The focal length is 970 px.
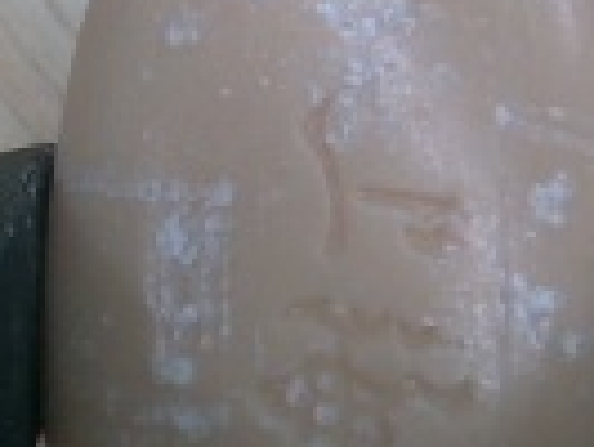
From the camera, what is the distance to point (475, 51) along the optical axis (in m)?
0.082

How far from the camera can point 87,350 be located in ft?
0.274

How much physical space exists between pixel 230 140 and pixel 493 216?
0.073 feet

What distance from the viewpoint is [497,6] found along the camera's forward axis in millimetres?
83

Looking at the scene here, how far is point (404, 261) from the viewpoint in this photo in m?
0.078

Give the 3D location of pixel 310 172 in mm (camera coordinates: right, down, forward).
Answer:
(1, -4, 79)

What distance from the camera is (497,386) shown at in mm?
78

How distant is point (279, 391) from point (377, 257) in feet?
0.043

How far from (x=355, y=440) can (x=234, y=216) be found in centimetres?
2.0

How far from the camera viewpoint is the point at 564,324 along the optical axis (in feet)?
0.264

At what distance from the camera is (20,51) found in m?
0.143

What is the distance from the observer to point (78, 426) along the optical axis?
0.085 m

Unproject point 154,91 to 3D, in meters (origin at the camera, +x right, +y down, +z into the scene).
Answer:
(-0.012, -0.011, 0.082)

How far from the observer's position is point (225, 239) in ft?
0.260

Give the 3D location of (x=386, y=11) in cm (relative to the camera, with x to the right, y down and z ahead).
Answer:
(0.7, -1.8, 8.1)
